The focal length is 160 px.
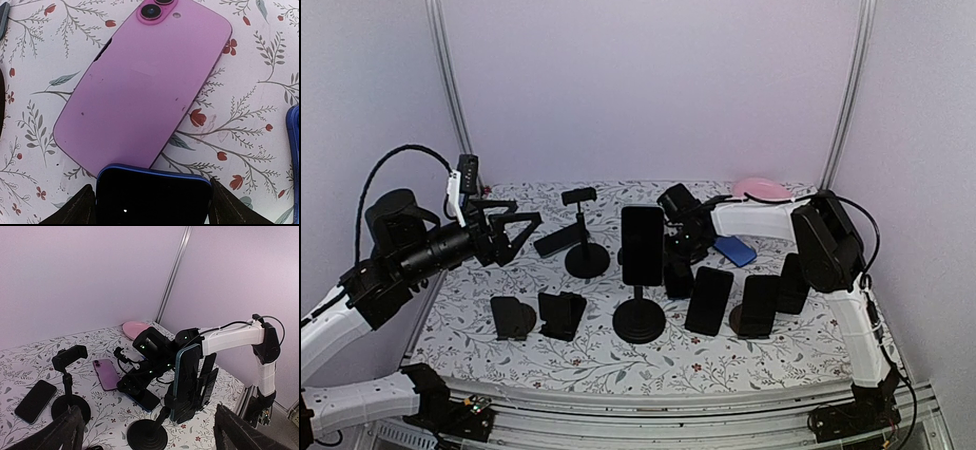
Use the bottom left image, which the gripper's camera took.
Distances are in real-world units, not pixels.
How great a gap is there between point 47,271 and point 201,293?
2.517ft

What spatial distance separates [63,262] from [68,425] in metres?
0.57

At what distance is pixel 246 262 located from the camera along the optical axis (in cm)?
63.5

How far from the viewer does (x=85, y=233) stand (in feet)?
1.54

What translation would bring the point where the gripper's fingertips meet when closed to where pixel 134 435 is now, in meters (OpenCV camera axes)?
(-0.034, 0.208, 0.265)

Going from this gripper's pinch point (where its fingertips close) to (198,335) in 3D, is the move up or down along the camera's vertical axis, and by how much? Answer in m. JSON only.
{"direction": "up", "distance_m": 0.052}

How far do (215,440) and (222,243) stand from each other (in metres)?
0.90

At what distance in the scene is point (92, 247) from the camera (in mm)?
523

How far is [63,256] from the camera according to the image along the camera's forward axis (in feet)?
1.52

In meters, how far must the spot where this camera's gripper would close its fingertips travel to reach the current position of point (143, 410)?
0.40

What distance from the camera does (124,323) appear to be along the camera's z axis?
34.94 inches

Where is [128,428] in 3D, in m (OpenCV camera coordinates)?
(-0.054, 0.254, 0.386)

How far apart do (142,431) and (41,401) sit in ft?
0.96

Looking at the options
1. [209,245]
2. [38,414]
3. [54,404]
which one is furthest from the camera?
[209,245]

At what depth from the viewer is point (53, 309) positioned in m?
0.54

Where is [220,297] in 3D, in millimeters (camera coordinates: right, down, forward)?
(389, -204, 775)

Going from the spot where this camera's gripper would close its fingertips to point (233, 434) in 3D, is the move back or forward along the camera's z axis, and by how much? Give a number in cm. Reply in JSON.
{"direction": "back", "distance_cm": 2.8}

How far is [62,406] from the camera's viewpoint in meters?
0.36

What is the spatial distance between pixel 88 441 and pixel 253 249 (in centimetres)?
100.0

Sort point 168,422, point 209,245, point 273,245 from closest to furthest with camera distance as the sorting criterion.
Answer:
point 168,422
point 273,245
point 209,245

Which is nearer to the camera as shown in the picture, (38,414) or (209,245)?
(38,414)

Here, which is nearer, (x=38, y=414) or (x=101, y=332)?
(x=38, y=414)

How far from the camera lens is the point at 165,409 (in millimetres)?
301

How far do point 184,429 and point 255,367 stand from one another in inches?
21.57

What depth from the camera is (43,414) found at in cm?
32.8

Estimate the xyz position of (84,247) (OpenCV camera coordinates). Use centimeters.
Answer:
(-23.6, -33.0, 49.9)

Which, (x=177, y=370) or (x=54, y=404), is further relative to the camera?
(x=54, y=404)
